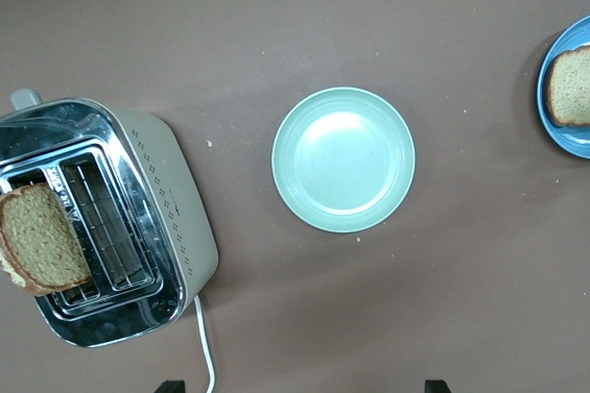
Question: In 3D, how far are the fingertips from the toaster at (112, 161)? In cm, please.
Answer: 33.5cm.

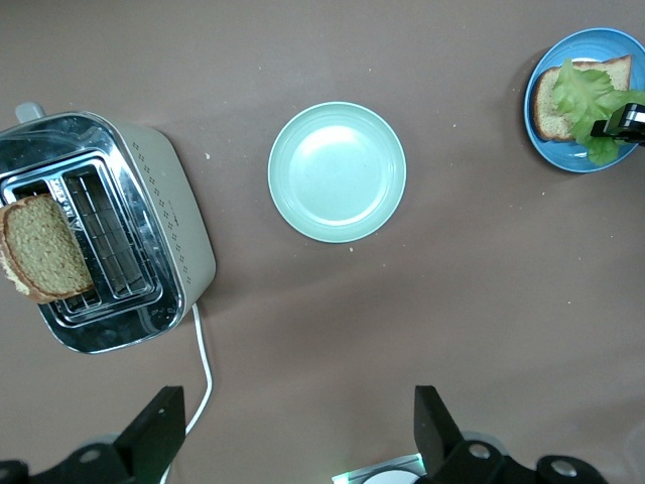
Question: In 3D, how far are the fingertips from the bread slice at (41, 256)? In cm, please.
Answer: 34.9cm.

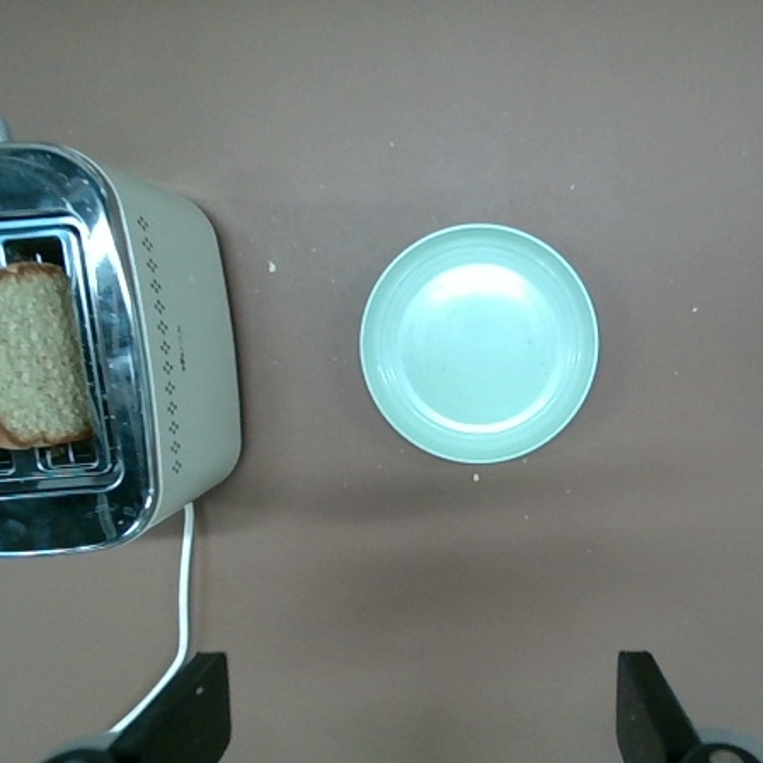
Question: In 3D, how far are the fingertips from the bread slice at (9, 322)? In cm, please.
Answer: 33.7cm.

